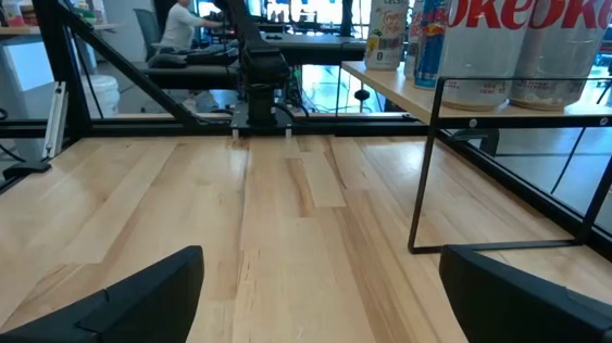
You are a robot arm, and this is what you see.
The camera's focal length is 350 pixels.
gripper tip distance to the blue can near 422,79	39.8 cm.
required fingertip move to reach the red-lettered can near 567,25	Right: 23.2 cm, then up: 9.0 cm, then forward: 24.7 cm.
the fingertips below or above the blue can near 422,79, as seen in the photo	Below.
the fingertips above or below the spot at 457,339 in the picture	Above.
